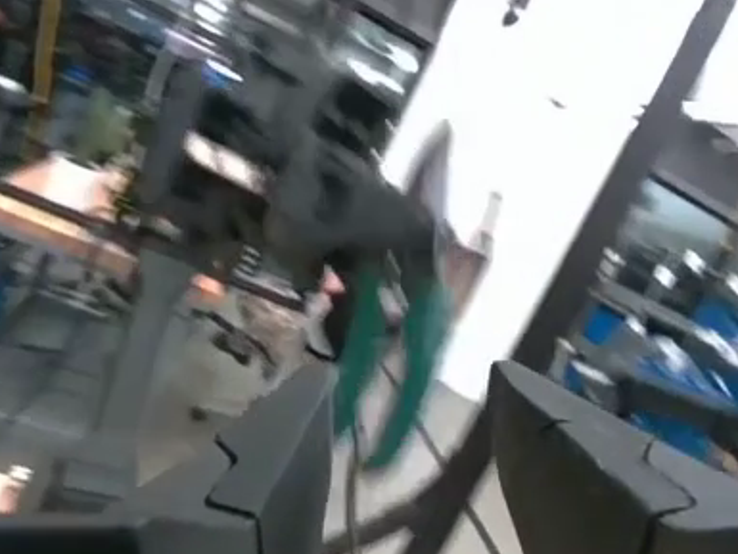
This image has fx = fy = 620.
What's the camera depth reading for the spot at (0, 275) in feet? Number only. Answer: 7.6
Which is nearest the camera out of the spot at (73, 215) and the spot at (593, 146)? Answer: spot at (73, 215)
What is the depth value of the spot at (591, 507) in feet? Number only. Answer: 0.2
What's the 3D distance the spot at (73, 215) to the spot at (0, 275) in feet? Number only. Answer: 2.4
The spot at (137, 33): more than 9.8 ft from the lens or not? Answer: Yes
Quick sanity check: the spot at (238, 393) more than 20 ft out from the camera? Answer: No
